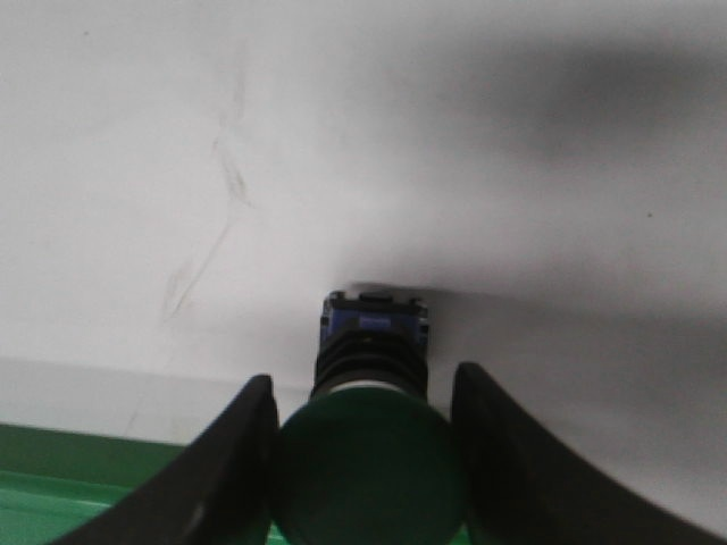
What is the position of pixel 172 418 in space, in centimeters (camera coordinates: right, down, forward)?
(-6.3, 5.3, 18.8)

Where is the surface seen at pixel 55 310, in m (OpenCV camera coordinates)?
(-0.100, 0.017, 0.185)

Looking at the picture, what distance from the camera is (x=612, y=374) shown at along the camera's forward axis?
17.6 cm

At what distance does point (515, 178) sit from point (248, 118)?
82 millimetres

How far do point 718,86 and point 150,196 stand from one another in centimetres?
17.0

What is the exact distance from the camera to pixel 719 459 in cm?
17.9

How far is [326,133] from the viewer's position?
6.62 inches

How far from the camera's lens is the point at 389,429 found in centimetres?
9.5

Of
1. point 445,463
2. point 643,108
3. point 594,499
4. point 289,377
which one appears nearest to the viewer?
point 594,499

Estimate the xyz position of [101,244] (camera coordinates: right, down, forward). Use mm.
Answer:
(-83, -5, 180)

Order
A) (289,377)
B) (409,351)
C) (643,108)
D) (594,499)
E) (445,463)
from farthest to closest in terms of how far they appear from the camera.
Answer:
(289,377)
(643,108)
(409,351)
(445,463)
(594,499)

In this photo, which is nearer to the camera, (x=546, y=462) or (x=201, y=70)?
(x=546, y=462)

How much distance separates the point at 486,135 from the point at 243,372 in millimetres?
107

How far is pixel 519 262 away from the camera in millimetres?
172

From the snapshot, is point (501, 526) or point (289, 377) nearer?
point (501, 526)

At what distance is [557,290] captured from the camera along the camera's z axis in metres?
0.172

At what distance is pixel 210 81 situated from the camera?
16.8 cm

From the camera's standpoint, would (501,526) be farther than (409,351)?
No

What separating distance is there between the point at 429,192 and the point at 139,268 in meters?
0.096

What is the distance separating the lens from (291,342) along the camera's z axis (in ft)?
0.595

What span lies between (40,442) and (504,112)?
0.179 meters

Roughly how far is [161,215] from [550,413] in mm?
139

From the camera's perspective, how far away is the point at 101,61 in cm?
17.0
